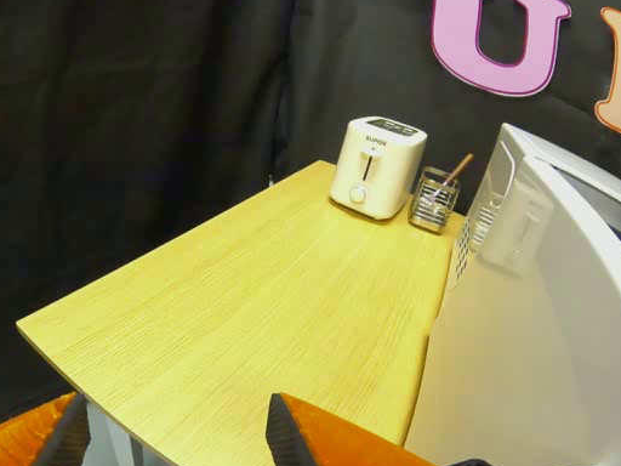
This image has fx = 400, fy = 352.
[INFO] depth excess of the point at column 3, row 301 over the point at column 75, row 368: 17.0 cm
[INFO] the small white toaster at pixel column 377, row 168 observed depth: 64.8 cm
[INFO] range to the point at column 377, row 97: 85.1 cm
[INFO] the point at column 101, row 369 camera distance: 27.1 cm
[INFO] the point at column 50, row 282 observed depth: 50.4 cm
